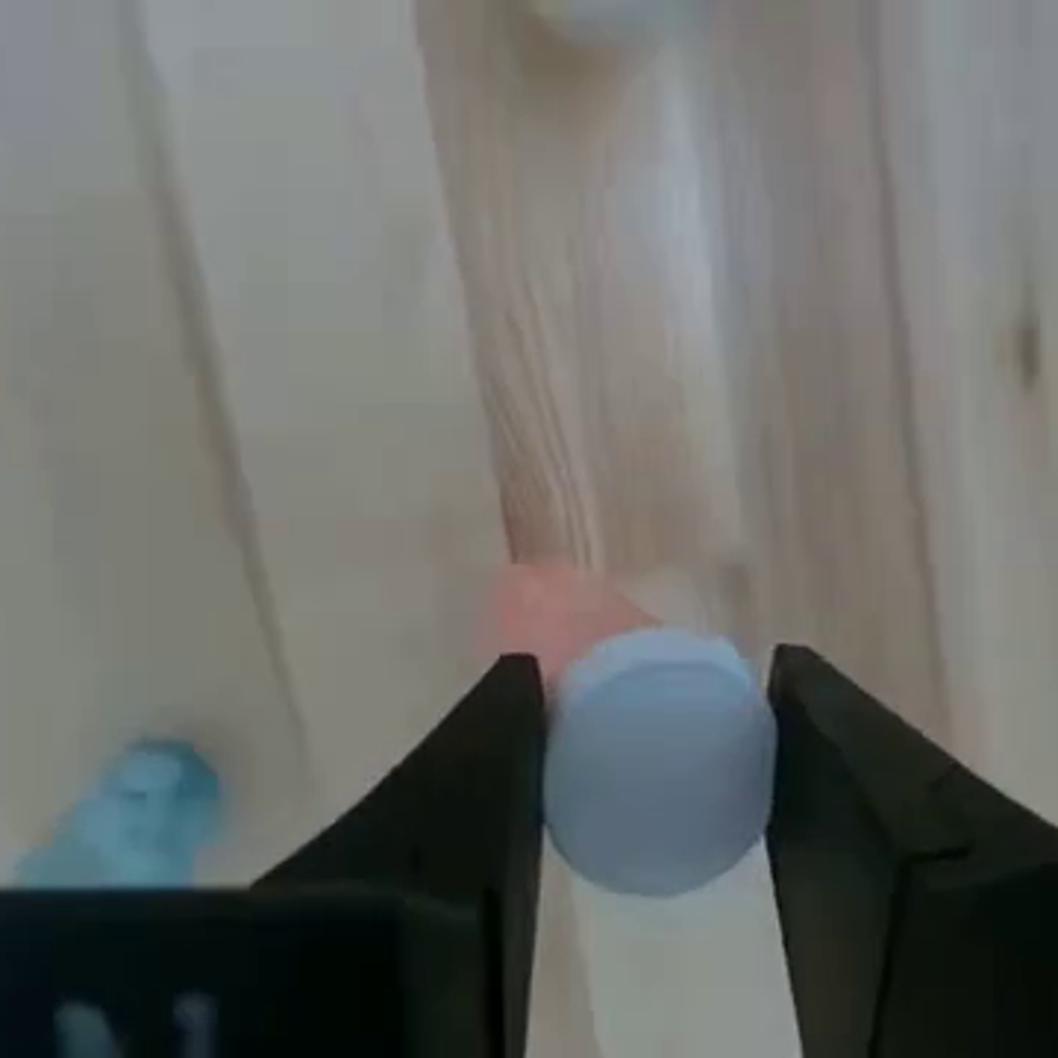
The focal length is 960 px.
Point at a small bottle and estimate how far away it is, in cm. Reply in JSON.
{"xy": [662, 759], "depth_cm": 9.3}
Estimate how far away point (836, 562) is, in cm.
18.6
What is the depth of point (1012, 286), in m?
0.181
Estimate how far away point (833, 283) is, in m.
0.178
